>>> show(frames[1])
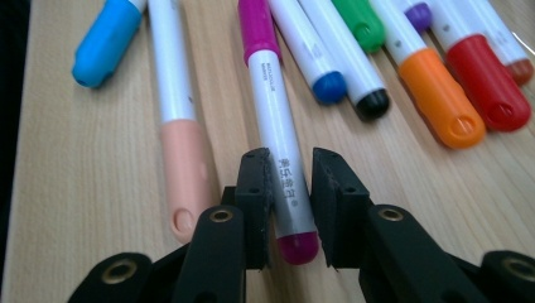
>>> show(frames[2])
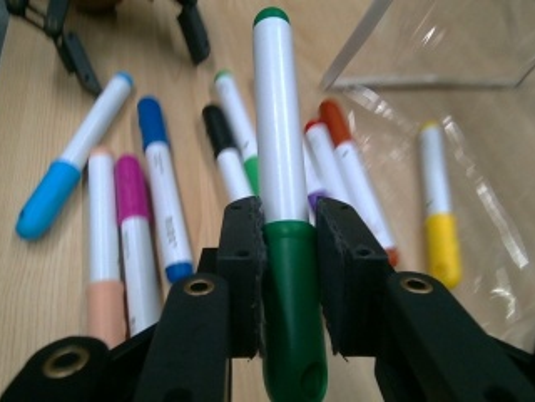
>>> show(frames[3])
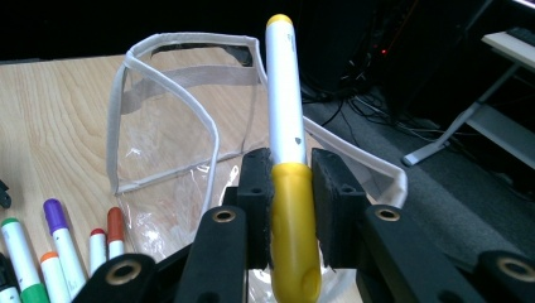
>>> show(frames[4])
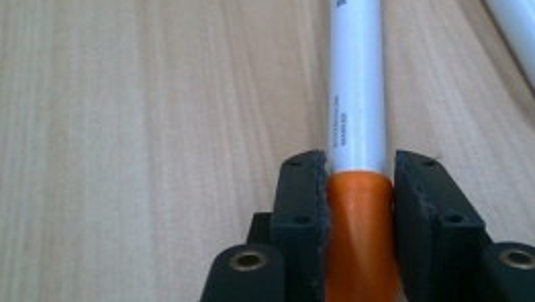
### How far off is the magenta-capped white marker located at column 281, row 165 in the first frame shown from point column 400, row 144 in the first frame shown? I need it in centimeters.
6.3 cm.

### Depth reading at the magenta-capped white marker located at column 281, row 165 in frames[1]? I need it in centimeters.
9.3 cm.

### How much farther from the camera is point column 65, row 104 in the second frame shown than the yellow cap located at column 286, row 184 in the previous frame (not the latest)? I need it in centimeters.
15.6 cm.

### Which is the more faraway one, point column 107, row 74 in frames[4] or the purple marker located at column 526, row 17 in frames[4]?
Point column 107, row 74 in frames[4].

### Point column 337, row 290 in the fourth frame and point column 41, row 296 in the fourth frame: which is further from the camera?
Point column 41, row 296 in the fourth frame.

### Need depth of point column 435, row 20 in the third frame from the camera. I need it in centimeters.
155.7 cm.

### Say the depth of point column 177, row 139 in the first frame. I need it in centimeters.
11.3 cm.

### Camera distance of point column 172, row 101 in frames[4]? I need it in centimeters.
13.3 cm.

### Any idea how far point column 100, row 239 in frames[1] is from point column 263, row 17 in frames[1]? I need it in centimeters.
12.2 cm.

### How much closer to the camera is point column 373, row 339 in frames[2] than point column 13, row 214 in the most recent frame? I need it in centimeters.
4.5 cm.

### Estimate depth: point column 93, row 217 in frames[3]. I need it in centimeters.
33.2 cm.

